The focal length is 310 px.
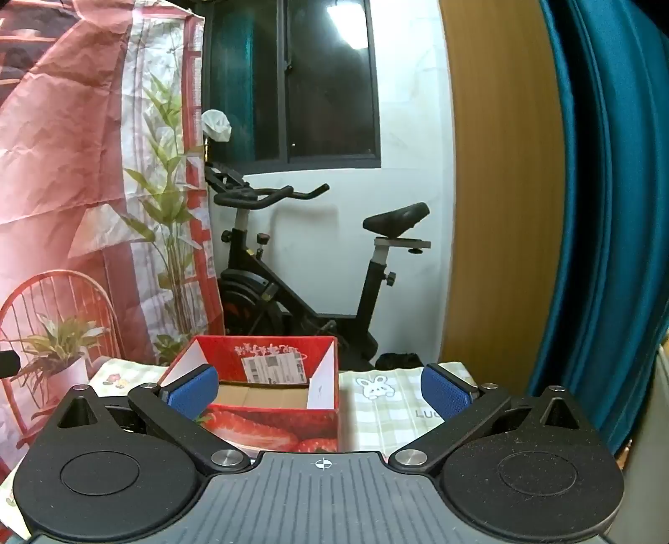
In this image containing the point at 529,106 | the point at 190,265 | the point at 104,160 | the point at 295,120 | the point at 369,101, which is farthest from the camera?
the point at 295,120

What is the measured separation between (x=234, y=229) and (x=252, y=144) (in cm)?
67.6

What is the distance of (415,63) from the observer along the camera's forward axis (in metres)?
1.061

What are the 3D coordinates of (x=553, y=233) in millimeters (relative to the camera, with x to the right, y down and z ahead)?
(585, -147, 609)

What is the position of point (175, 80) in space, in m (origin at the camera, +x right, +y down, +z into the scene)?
(-0.516, -0.760, 0.840)

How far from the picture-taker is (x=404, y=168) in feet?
4.119

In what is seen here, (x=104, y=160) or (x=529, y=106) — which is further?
(x=104, y=160)

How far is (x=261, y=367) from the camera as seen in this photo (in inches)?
25.65

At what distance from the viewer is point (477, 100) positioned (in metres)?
0.574

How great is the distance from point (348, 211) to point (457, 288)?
2.534 feet

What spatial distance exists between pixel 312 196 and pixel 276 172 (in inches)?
10.70

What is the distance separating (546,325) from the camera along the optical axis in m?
0.675

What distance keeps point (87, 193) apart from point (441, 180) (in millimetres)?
1309

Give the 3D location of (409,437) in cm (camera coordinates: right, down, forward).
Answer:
(16.3, 26.1, 50.5)

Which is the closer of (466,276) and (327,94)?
(466,276)

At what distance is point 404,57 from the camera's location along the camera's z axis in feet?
3.497

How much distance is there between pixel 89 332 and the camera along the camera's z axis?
0.686m

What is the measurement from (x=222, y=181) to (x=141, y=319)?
67.7 cm

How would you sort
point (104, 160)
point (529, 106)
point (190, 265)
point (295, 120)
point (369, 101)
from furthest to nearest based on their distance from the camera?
point (295, 120) > point (369, 101) > point (190, 265) > point (104, 160) > point (529, 106)

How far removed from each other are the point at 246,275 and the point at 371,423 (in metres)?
0.917

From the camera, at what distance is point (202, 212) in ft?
3.664

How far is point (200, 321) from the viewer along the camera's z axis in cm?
116.0
